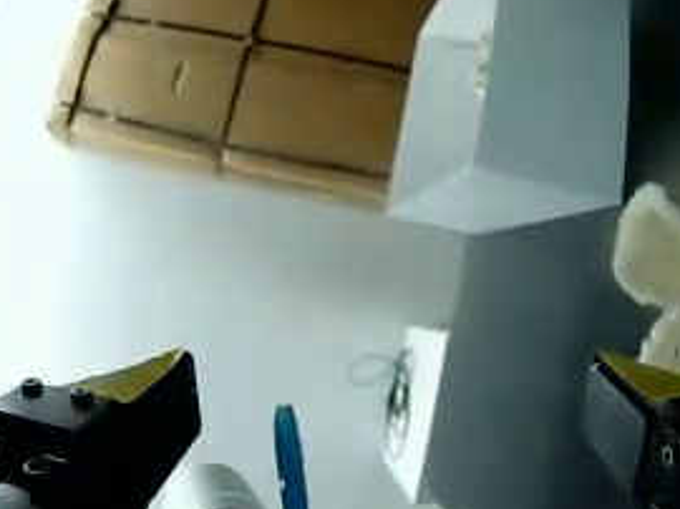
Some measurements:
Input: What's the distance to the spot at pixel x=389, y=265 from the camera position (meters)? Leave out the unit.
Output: 1.64
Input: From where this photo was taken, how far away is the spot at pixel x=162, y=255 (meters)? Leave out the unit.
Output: 1.59
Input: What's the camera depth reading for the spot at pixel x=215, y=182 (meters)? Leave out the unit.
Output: 1.62
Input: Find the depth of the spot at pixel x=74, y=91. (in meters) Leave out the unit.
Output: 1.49
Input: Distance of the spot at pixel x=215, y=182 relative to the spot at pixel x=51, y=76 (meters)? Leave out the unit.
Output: 0.73
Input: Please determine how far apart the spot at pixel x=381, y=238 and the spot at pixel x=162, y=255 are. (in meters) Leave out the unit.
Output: 0.68
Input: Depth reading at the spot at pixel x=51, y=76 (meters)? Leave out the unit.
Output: 1.59
